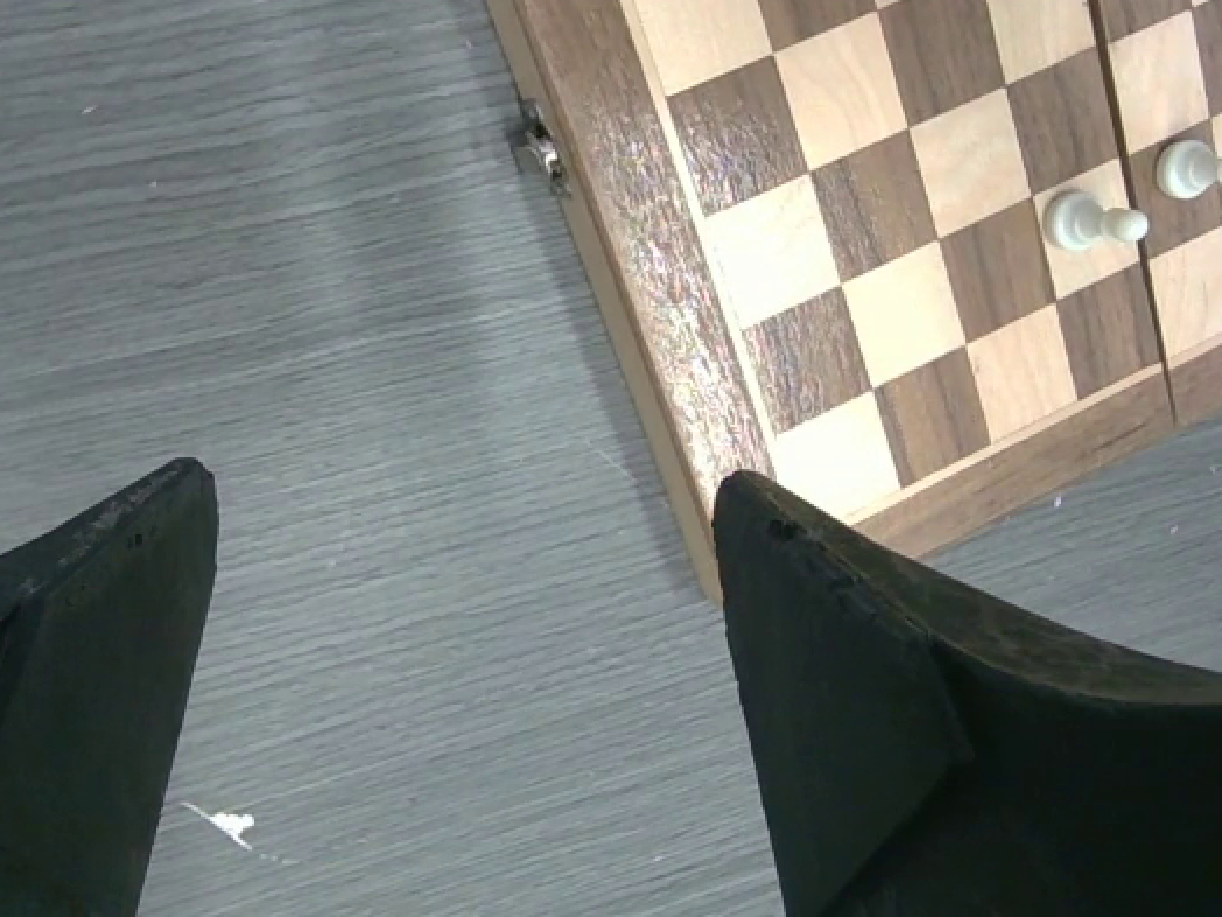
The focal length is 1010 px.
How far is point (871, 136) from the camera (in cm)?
25.4
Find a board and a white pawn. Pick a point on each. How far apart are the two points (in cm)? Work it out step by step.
Board: pixel (831, 71), depth ≈ 24.8 cm
White pawn: pixel (1078, 222), depth ≈ 26.3 cm
Offset across the image ≈ 7.9 cm
Depth offset = 26.3 − 24.8 = 1.5 cm
Distance = √(offset across the image² + depth offset²) = √(7.9² + 1.5²) = 8.0 cm
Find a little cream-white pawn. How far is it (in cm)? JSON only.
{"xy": [1195, 169], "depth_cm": 27.0}
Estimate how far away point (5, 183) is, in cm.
23.4
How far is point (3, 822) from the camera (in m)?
0.084
